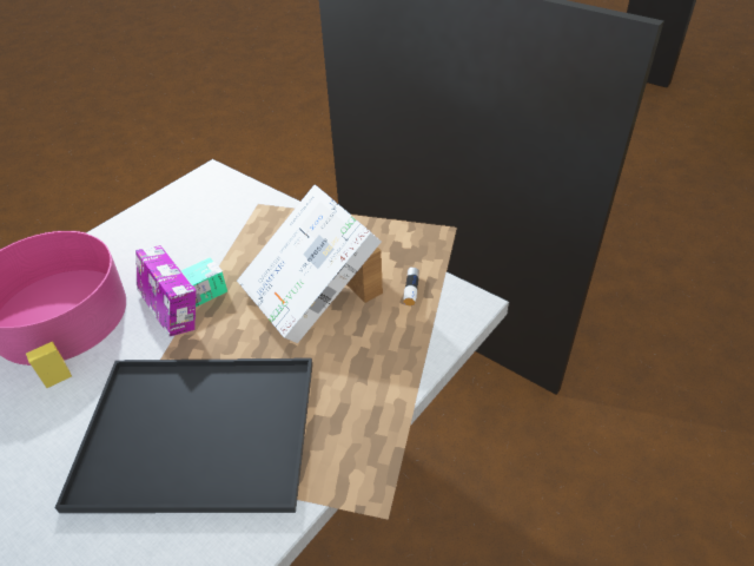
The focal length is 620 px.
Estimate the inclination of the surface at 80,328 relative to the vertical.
3°
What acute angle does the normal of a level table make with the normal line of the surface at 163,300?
73°
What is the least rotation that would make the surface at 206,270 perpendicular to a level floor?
89°
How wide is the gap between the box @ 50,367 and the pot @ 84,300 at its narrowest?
0.6in
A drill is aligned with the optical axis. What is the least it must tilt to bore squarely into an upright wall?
44°
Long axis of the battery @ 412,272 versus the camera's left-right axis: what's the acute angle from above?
82°
